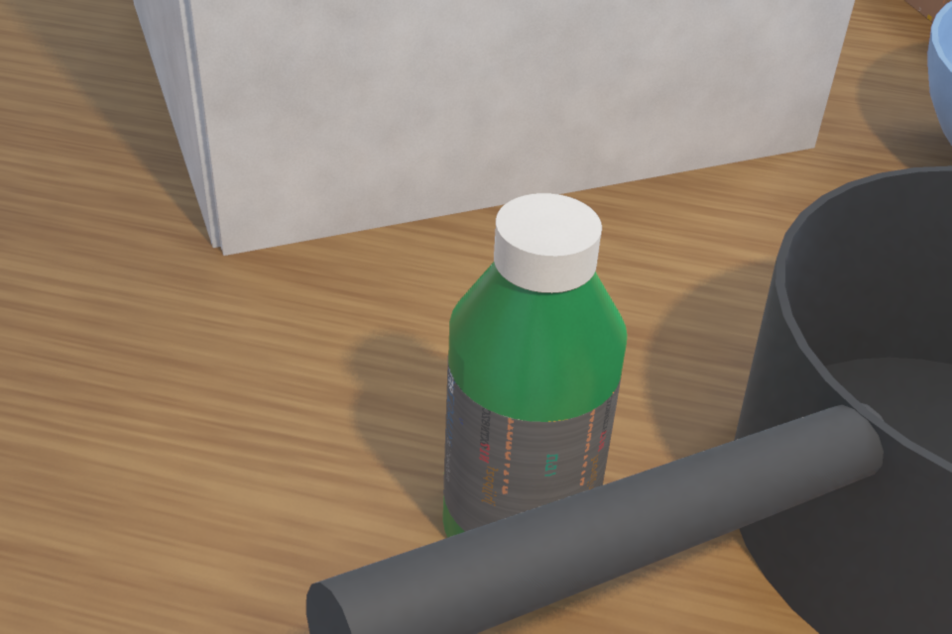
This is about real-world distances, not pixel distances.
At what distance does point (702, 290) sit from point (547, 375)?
202 mm

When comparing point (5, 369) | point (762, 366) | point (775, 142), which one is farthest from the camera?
point (775, 142)

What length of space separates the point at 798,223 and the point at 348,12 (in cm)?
20.0

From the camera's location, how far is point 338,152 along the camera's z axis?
1.651ft

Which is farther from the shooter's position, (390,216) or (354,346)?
(390,216)

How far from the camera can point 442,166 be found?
52.9 cm

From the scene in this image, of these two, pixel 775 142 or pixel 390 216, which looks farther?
pixel 775 142

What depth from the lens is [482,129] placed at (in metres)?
0.523

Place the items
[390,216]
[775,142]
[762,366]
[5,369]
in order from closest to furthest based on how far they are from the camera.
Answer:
[762,366]
[5,369]
[390,216]
[775,142]

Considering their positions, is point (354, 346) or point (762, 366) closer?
point (762, 366)

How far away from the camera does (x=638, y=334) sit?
0.487 meters

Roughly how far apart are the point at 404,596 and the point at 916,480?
15.8 cm

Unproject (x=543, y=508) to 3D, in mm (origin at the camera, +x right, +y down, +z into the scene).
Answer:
(16, 45, 266)

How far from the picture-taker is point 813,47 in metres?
0.563

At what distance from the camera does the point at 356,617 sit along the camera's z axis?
229 mm

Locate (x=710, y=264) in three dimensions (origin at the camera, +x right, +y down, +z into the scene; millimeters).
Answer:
(108, -24, 527)

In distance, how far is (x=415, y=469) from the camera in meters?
0.424

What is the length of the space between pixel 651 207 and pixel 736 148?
0.214 feet

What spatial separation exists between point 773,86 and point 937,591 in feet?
1.011

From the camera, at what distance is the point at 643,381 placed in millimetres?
465

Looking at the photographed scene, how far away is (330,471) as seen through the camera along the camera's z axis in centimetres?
42.2

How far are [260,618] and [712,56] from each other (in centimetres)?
33.6

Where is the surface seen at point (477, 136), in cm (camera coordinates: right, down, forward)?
(0.1, -8.3, 52.5)
